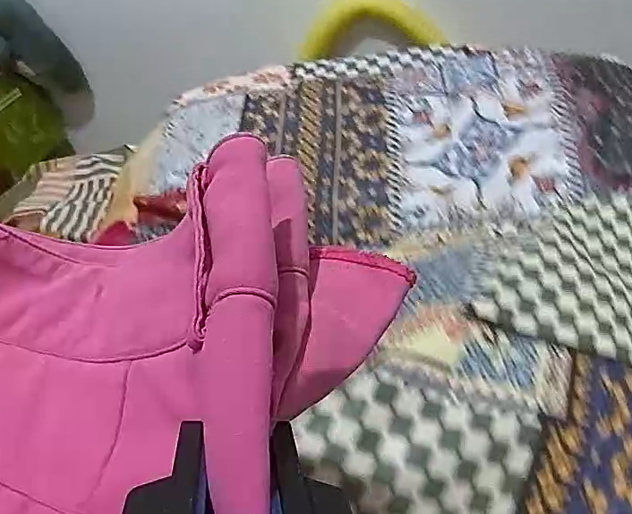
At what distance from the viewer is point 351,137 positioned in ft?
2.122

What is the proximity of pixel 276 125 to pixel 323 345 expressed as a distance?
0.574m

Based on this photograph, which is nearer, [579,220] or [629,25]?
[579,220]

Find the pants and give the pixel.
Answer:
(29, 412)

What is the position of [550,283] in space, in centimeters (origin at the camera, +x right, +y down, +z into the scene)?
(16.9, 1.6, 37.2)

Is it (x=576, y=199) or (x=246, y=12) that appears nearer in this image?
(x=576, y=199)

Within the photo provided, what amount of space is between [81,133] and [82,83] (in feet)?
0.690

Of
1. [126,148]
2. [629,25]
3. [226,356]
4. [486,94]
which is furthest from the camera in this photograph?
[629,25]

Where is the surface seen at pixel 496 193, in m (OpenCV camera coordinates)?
(0.180, -0.064, 0.529)

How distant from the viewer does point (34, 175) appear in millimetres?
1024

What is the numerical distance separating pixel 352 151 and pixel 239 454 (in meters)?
0.557

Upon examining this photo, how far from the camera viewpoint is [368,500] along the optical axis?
0.931ft

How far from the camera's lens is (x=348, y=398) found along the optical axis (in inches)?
12.27

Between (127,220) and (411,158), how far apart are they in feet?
1.126

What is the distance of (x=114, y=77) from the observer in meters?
1.550

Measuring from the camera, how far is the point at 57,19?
1441mm

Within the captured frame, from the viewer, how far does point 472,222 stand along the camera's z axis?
1.705 feet

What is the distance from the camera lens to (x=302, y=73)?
29.47 inches
